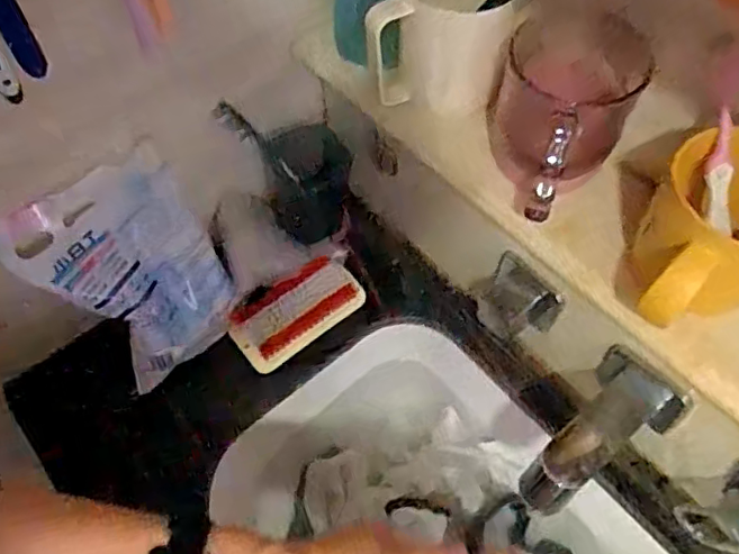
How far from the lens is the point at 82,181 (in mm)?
485

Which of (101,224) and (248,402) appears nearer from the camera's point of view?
(101,224)

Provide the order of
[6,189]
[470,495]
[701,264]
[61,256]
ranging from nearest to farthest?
[701,264] < [6,189] < [61,256] < [470,495]

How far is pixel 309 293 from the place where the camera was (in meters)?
0.618

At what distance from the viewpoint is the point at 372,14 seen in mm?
411

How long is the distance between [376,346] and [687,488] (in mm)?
292

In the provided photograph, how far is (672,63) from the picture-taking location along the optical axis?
0.383 meters

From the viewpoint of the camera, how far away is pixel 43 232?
19.00 inches

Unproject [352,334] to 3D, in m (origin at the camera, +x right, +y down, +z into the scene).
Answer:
(-0.017, 0.057, 0.629)

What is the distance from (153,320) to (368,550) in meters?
0.280

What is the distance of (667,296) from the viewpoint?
355 millimetres

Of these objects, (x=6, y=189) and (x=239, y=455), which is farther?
(x=239, y=455)

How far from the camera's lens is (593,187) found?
439 millimetres

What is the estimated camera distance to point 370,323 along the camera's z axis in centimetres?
63.3

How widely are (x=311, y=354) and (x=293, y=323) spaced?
0.036m

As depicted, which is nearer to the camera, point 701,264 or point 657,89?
point 701,264

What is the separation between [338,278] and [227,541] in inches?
12.02

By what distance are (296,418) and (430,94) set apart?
0.339 metres

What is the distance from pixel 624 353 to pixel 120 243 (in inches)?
16.24

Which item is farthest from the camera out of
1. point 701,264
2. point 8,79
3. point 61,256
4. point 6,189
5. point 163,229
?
point 163,229

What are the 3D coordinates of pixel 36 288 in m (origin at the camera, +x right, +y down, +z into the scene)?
(-0.269, 0.009, 0.500)

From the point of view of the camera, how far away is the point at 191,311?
57.6 cm

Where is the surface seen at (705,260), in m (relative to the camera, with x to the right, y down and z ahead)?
(0.177, -0.009, 0.342)
